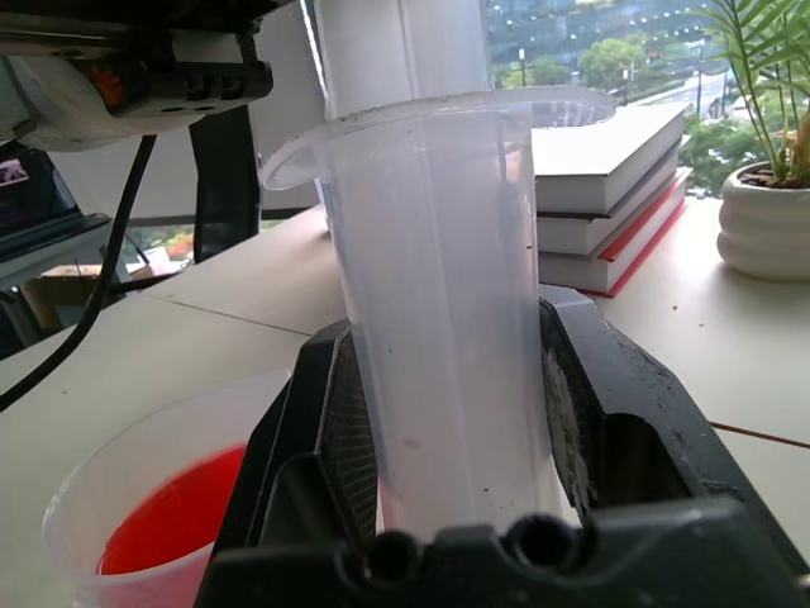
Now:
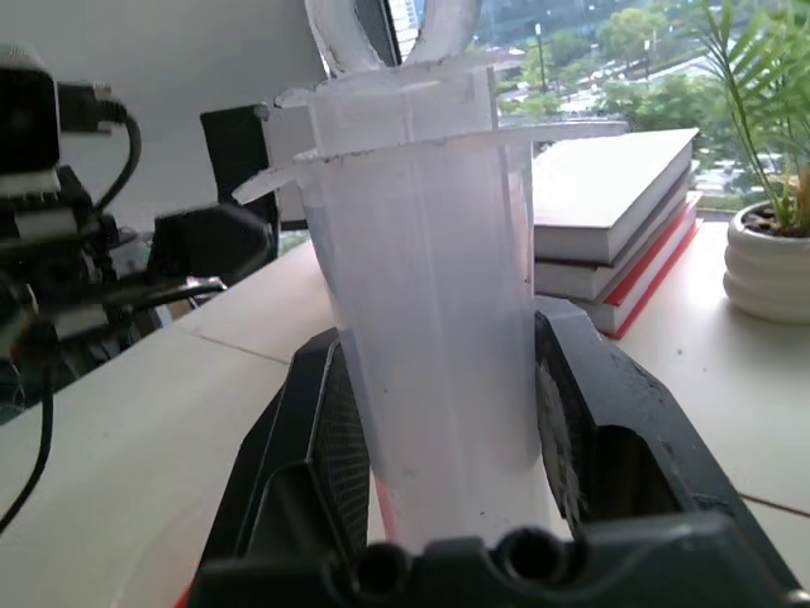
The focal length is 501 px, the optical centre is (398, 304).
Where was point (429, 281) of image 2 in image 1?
moved
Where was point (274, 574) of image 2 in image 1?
on the gripper
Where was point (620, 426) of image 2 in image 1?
on the gripper
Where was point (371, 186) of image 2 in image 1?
moved
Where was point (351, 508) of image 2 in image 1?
on the gripper
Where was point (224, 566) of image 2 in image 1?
on the gripper
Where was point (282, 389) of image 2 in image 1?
on the gripper
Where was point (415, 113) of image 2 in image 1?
moved
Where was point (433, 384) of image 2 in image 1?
moved
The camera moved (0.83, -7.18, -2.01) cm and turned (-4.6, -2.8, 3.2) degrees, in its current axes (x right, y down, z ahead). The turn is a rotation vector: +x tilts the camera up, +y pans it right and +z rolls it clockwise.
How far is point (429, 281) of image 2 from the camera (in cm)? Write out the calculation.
In image 1: it moved, so can't triangulate
Depth ≈ 7.4 cm
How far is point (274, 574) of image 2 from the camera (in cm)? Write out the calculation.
In image 1: it moves with the camera, so can't triangulate
Depth ≈ 5.7 cm
